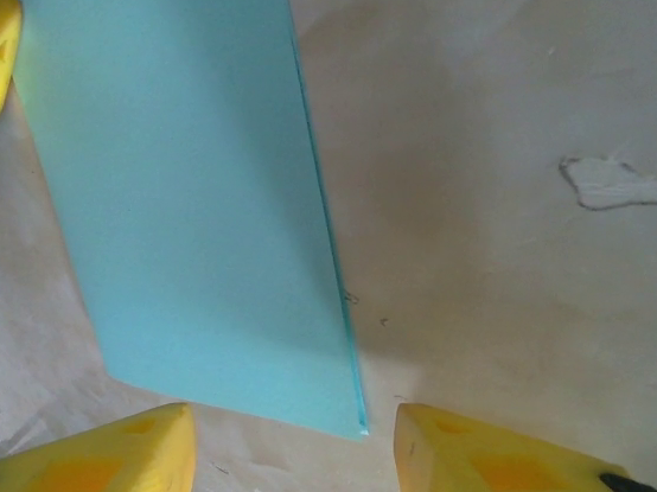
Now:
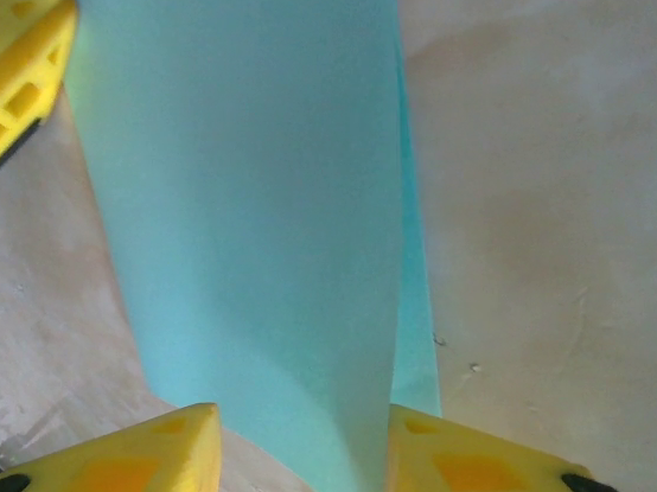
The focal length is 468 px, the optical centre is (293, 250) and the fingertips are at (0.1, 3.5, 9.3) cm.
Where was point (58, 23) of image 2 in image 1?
[2, 20]
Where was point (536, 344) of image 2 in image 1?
[432, 294]
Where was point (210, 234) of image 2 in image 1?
[153, 216]
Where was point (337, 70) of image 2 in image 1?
[245, 54]
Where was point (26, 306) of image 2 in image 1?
out of view
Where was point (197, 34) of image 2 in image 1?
[129, 28]
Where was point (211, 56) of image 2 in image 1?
[142, 47]
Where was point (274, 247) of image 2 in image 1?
[210, 225]
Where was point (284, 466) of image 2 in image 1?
[236, 439]
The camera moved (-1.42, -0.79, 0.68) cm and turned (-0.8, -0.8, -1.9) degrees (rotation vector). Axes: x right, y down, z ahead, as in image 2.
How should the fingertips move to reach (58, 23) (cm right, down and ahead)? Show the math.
Match in image 1: (2, 20)
Lens distortion: small
Without the rotation = (2, 20) rotated by (0.8, 0.8, 1.9) degrees = (17, 4)
Disparity in x = 17 − 58 = -41 px
Pixels from centre = 17 − 293 = -276 px
Depth = (focal length × move right − pixels from centre × move ahead) / disparity = (468 × (-1.42) − (-276) × 0.68) / (-41) = (-664.56 − (-187.68)) / (-41) = -476.88 / (-41) = 11.6 cm
Right of the camera = (x − centre x) × depth / focal length = (58 − 293) × 11.6 / 468 = -5.8 cm
Down from the camera = (y − centre y) × depth / focal length = (23 − 250) × 11.6 / 468 = -5.6 cm
From the fingertips = (right, down, depth) − fingertips = (-5.8, -5.6, 11.6) − (0.1, 3.5, 9.3) = (-5.9, -9.1, 2.3) cm
Is that point where the fingertips would close? no
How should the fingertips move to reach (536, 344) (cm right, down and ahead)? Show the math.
Match in image 1: (432, 294)
Lens distortion: small
Without the rotation = (432, 294) rotated by (0.8, 0.8, 1.9) degrees = (438, 292)
Disparity in x = 438 − 536 = -98 px
Pixels from centre = 438 − 293 = 145 px
Depth = (focal length × move right − pixels from centre × move ahead) / disparity = (468 × (-1.42) − 145 × 0.68) / (-98) = (-664.56 − 98.6) / (-98) = -763.16 / (-98) = 7.8 cm
Right of the camera = (x − centre x) × depth / focal length = (536 − 293) × 7.8 / 468 = 4.0 cm
Down from the camera = (y − centre y) × depth / focal length = (344 − 250) × 7.8 / 468 = 1.6 cm
From the fingertips = (right, down, depth) − fingertips = (4.0, 1.6, 7.8) − (0.1, 3.5, 9.3) = (3.9, -1.9, -1.5) cm
Is that point where the fingertips would close? no
